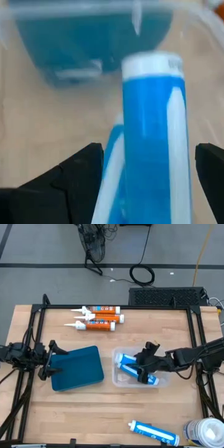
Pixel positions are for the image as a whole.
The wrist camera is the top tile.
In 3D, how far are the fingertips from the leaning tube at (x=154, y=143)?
0.004 meters.
